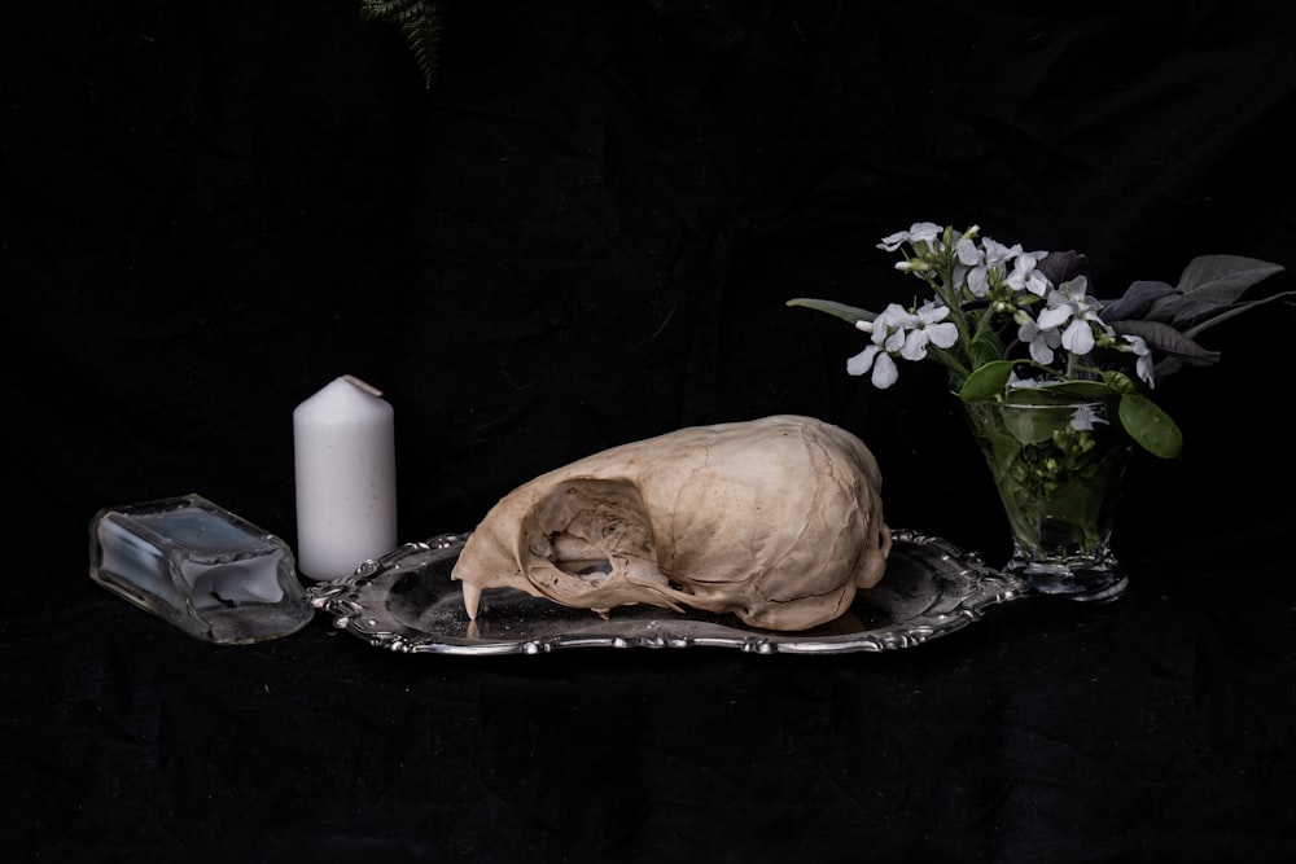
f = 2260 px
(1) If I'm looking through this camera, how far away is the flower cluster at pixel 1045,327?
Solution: ~93.4 cm
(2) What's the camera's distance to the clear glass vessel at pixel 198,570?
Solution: ~96.9 cm
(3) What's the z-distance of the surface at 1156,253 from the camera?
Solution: ~105.9 cm
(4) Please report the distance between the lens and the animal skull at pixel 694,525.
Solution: ~94.5 cm
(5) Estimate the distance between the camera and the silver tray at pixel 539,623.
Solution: ~97.6 cm
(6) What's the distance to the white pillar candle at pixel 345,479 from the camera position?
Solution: ~105.1 cm
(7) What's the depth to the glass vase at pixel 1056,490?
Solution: ~98.0 cm
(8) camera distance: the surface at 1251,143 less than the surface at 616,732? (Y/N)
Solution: N
